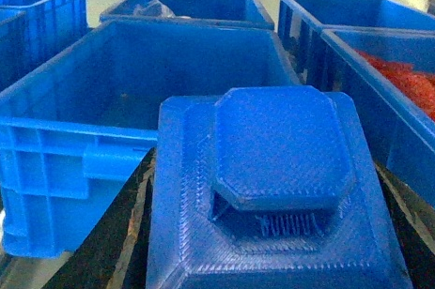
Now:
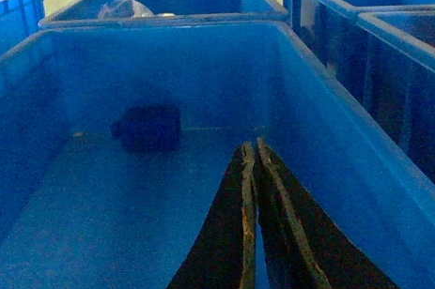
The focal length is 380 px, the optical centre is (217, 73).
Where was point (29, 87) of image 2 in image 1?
[99, 57]
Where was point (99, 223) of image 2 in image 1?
hidden
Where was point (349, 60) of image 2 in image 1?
[317, 62]
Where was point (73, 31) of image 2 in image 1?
[126, 23]
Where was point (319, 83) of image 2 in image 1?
[282, 66]
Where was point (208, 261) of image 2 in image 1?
on the gripper
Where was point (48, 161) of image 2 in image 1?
[102, 109]
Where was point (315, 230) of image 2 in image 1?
on the gripper
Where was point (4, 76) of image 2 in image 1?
[89, 47]
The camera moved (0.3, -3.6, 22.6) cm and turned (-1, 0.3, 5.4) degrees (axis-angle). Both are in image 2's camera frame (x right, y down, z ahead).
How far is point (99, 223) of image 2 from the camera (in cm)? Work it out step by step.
Match in image 1: hidden, so can't triangulate
Estimated depth ~ 39.0 cm
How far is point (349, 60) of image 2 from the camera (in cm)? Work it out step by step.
Match in image 1: (317, 62)
Lens distortion: small
Without the rotation = (317, 62) rotated by (1, -0.3, -5.4) degrees = (313, 46)
Disparity in x = 313 - 349 = -36 px
Pixels from centre = 313 - 217 = 96 px
Depth = (focal length * move right - pixels from centre * move ahead) / disparity = (380 * 0.3 - 96 * 22.6) / (-36) = (114 - 2169.6) / (-36) = -2055.6 / (-36) = 57.1 cm
